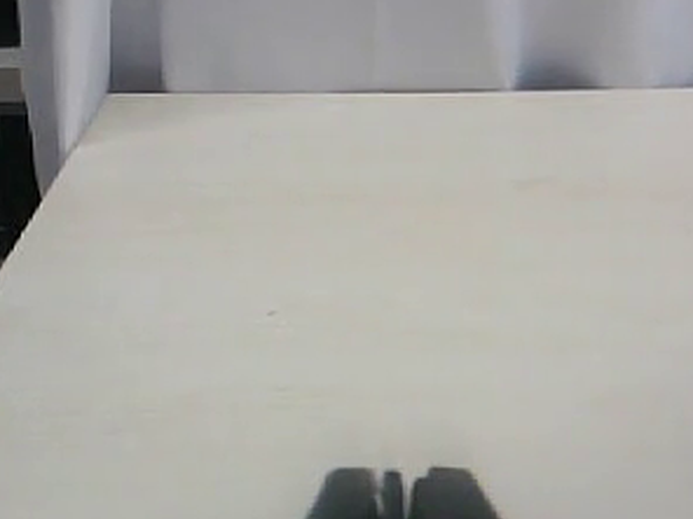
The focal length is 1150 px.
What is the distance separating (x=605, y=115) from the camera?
0.658 meters

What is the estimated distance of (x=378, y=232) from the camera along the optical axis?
56.1 centimetres

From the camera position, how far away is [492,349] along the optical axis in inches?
18.72

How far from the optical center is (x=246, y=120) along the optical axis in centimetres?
68.1

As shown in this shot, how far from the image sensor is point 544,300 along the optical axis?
1.655ft

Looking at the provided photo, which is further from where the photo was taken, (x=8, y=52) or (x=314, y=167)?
(x=8, y=52)

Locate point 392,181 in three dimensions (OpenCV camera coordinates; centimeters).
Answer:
(2.4, -4.1, 60.7)

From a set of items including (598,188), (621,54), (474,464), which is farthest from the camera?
(621,54)

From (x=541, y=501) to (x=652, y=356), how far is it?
99 mm

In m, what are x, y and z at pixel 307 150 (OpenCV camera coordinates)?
(-0.021, -0.060, 0.641)

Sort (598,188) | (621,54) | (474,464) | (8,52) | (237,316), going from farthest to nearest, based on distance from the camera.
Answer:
(8,52)
(621,54)
(598,188)
(237,316)
(474,464)

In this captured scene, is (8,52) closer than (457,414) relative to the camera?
No

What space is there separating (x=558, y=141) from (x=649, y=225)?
100mm

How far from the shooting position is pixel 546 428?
43.1cm

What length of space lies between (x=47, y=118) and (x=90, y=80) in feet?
0.107

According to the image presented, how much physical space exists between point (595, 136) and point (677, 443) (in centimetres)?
25.7

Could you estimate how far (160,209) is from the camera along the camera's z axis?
23.44 inches

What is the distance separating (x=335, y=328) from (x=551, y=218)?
0.446 feet

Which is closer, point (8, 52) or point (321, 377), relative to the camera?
point (321, 377)

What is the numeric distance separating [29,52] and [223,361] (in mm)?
294

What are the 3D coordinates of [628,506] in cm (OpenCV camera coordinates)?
(9.8, 8.6, 39.3)

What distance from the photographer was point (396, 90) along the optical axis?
70.3 cm

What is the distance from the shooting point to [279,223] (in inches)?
22.68
